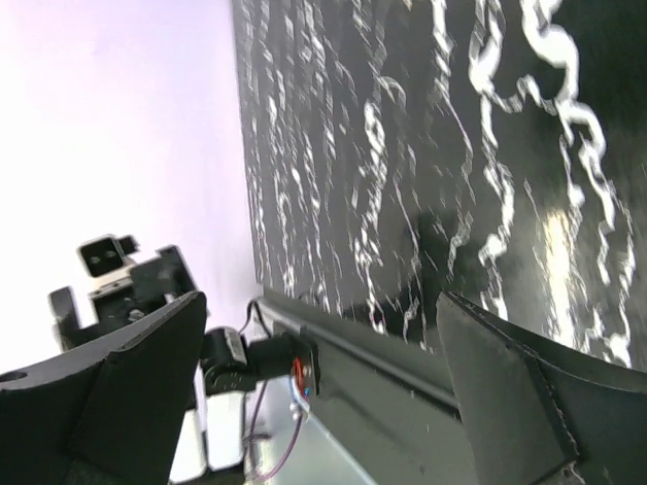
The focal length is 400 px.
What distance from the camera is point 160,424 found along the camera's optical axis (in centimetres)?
10.6

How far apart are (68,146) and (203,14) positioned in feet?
1.267

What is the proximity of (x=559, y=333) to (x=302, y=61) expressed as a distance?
41.6cm

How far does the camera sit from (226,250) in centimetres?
87.5

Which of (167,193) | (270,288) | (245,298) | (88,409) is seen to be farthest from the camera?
(245,298)

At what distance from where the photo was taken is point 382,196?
0.345m

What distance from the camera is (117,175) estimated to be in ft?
2.619

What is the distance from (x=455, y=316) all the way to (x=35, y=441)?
0.110 metres

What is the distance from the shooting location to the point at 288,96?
1.789 ft

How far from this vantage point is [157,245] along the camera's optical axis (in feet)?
2.717

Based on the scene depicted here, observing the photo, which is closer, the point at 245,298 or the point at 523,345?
the point at 523,345

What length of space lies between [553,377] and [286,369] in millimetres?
553

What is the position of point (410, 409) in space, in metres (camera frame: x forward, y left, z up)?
(0.334, -0.073, -0.139)

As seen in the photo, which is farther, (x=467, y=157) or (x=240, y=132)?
(x=240, y=132)

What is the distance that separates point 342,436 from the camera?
0.477 metres

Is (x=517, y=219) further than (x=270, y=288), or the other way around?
(x=270, y=288)

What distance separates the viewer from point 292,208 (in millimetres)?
579

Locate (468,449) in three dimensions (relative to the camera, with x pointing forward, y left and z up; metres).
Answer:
(0.269, -0.098, -0.140)

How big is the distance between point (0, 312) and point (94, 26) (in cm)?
56.7

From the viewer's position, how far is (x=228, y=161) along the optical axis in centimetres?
86.7

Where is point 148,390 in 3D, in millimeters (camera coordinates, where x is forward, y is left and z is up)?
(100, 44, -37)

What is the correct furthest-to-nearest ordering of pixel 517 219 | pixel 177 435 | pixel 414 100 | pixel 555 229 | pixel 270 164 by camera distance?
pixel 270 164 → pixel 414 100 → pixel 517 219 → pixel 555 229 → pixel 177 435

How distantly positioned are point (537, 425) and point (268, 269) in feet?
2.242
